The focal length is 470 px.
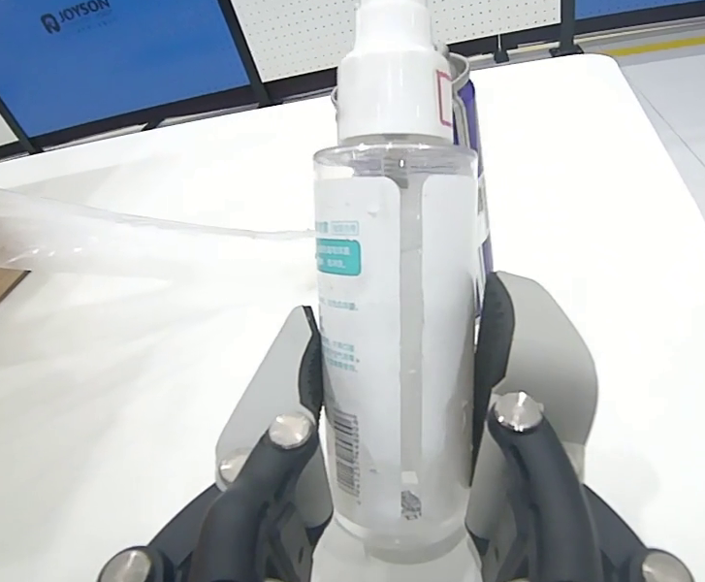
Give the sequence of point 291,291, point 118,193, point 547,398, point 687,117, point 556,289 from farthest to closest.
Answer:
point 687,117 → point 118,193 → point 291,291 → point 556,289 → point 547,398

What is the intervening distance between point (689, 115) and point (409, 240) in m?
1.782

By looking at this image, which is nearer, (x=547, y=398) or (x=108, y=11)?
(x=547, y=398)

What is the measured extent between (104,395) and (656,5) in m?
2.523

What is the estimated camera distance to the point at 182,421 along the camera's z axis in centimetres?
19.7

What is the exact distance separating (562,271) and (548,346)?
0.112 m

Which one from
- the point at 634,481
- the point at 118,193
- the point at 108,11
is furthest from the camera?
the point at 108,11

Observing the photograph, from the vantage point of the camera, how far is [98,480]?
18.8 centimetres

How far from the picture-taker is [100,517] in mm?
176

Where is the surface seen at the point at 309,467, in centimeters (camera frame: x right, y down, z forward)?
(-0.7, 3.1, 8.4)

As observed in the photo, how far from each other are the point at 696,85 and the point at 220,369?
197.9 centimetres

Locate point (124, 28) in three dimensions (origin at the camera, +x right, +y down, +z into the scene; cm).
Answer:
(-107.4, -121.9, 230.9)

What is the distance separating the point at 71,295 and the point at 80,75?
2.719 meters

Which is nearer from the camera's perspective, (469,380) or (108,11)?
(469,380)

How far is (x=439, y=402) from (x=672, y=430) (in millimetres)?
82

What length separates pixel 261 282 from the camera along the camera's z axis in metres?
0.250

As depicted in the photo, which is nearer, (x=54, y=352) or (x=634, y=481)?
(x=634, y=481)

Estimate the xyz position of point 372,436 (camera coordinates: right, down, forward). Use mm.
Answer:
(4, 32, 103)

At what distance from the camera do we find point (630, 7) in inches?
73.96

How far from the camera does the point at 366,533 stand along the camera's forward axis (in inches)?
4.36

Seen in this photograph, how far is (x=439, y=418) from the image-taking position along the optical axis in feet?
0.337

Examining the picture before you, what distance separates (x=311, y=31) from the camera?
7.282 feet

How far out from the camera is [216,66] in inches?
93.35
